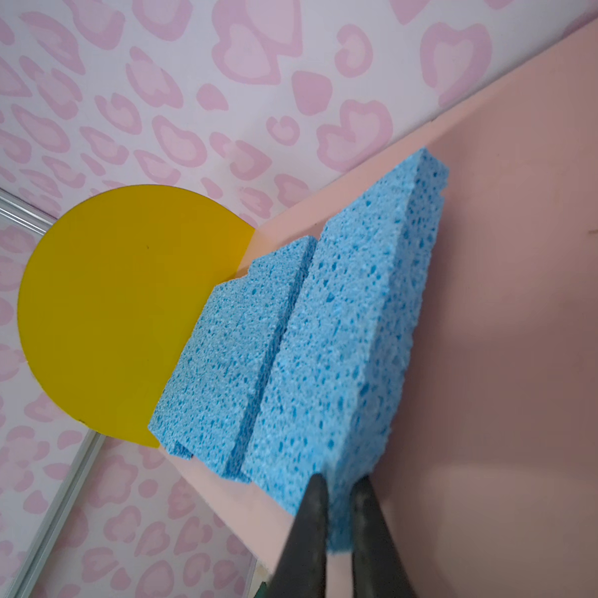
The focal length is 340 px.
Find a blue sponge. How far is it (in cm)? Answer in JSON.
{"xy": [335, 389], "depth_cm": 10.3}
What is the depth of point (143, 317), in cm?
26.6
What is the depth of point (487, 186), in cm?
12.2
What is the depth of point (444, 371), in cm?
10.2
